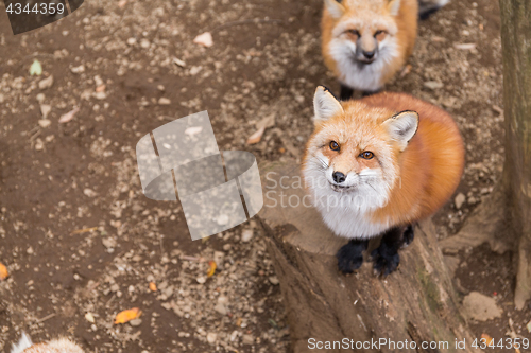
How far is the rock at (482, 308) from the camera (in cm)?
342.4
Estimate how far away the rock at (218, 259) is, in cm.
379.9
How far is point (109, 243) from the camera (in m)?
3.795
